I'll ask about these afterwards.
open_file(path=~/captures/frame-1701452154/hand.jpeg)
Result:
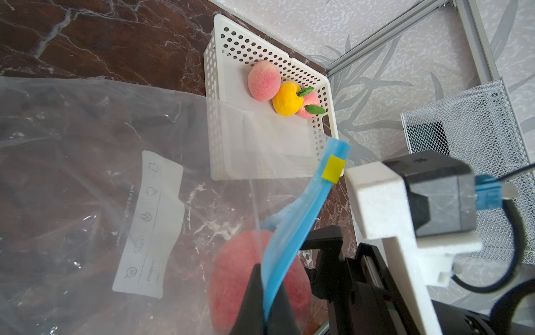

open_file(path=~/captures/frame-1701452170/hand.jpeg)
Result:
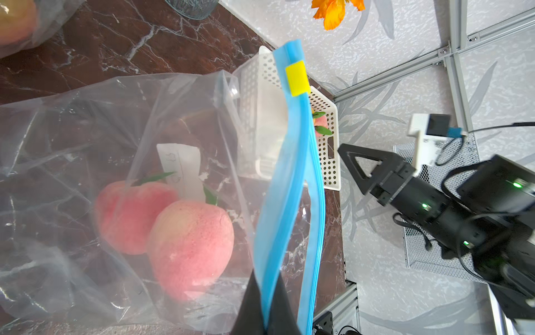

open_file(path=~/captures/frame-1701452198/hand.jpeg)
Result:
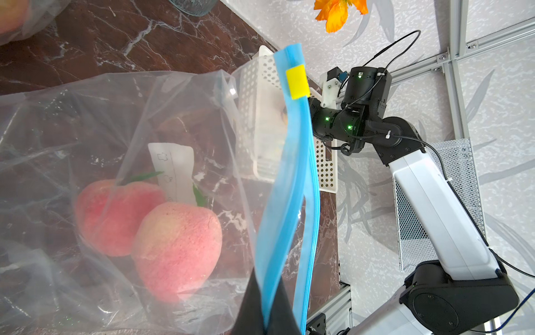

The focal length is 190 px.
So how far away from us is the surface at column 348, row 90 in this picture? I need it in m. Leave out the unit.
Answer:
0.347
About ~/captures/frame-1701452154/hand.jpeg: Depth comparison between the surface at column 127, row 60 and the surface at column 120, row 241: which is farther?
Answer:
surface at column 127, row 60
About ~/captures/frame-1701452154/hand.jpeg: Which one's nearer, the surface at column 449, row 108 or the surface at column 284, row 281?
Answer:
surface at column 284, row 281
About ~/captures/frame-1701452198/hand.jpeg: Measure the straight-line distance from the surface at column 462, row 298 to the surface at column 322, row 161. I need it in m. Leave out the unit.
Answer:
0.398
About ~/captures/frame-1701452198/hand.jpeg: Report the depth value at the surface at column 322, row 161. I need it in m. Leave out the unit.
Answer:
0.599
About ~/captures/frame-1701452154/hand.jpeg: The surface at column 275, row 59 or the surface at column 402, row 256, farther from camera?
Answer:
surface at column 275, row 59
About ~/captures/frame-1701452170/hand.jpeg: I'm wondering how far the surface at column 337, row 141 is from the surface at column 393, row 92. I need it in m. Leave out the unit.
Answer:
0.351
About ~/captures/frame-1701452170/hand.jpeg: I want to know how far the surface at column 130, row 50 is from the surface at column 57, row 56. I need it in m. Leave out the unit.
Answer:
0.086
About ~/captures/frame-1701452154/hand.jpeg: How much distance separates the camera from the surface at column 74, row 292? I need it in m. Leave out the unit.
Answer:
0.205
